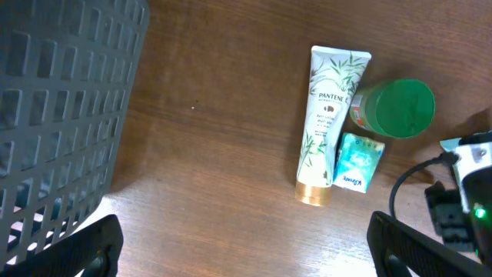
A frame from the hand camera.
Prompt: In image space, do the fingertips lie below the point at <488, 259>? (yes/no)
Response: No.

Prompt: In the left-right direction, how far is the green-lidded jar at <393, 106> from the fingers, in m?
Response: Right 0.162 m.

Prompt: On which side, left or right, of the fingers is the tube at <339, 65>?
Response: Right.

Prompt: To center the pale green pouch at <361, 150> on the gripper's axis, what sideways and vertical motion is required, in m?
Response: Right 0.155 m, then down 0.089 m.

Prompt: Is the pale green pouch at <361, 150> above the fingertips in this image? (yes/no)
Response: Yes.

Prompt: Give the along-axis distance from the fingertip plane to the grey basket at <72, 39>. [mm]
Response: 139 mm.

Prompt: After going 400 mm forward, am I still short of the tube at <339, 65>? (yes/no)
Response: No.

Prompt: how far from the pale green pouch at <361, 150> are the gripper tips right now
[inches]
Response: 11.3 in.

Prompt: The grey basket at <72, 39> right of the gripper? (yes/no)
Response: No.

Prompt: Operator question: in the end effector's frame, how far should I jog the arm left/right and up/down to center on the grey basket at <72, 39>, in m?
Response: Left 0.137 m, then up 0.057 m.

